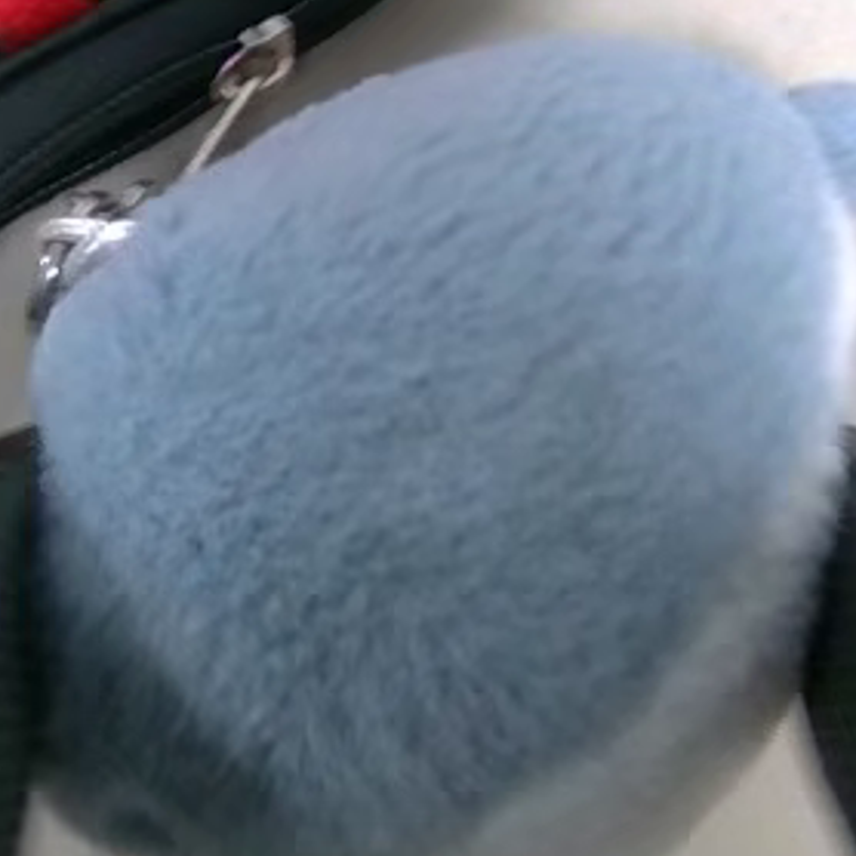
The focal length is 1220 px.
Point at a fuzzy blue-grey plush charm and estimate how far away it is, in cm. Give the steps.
Location: (451, 506)
Edge pixels: (41, 532), (835, 513)
Size in the image = sqrt((835 - 41)^2 + (532 - 513)^2) = 794 px
Actual size: about 5.3 cm
Distance = focal length * actual size / size in the image = 1220 * 5.3 / 794 = 8.1 cm
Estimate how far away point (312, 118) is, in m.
0.092
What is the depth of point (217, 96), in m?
0.140
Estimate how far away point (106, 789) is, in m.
0.081
